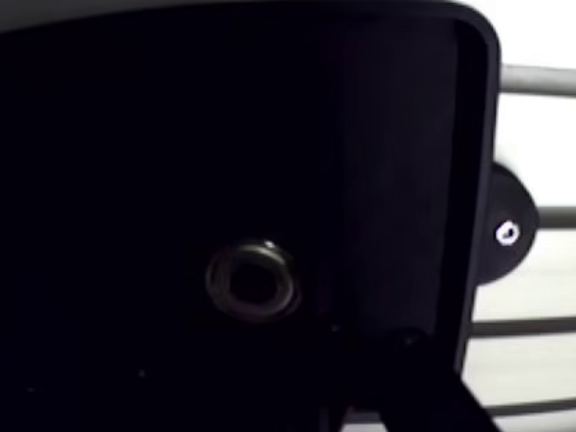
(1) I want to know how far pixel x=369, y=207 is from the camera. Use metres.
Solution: It's about 0.174 m away.
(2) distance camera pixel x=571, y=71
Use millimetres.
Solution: I'd estimate 154 mm.
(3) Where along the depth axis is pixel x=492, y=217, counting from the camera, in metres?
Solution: Roughly 0.165 m from the viewpoint.
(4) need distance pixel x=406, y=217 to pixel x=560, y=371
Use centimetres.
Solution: Around 11.1 cm.
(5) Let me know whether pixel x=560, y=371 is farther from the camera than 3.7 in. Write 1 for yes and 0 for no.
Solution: 1
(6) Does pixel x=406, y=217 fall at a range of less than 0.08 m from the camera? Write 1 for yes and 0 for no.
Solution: 0
